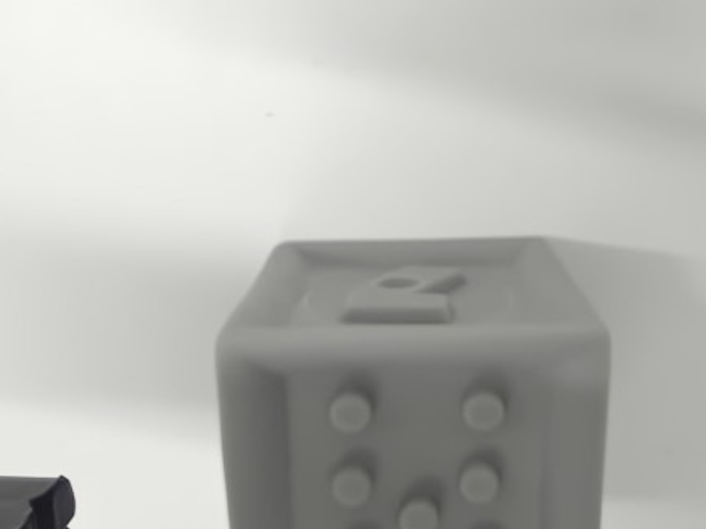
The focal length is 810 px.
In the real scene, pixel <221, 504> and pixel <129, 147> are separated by 8 cm, point to point.
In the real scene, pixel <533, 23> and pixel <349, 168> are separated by 4 cm, point to point.
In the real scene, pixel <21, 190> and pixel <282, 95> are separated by 5 cm, point to point.
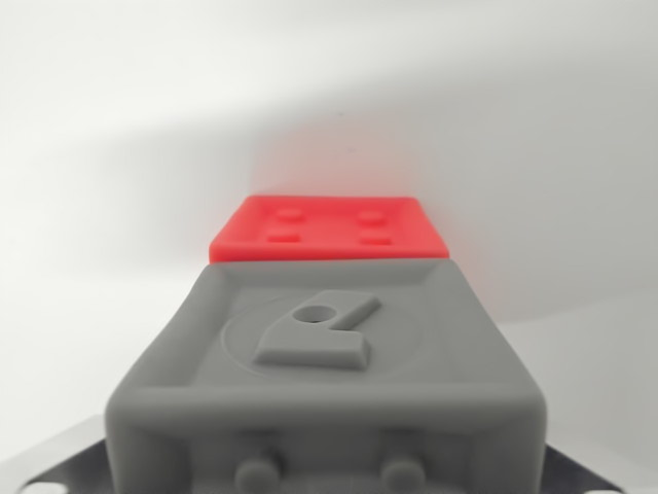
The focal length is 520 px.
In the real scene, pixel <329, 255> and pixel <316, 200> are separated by 5 cm, point to point.
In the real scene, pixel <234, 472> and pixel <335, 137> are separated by 11 cm, point to point.
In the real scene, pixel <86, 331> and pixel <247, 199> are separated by 7 cm, point to point.
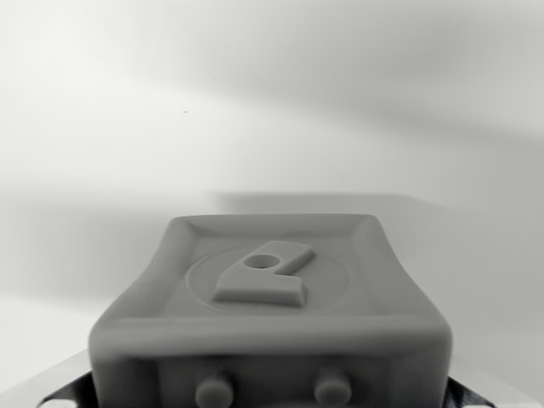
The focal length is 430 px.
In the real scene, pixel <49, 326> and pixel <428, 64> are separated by 15 cm, point to point.
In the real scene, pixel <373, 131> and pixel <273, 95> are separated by 3 cm, point to point.
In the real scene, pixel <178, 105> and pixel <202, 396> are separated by 9 cm, point to point.
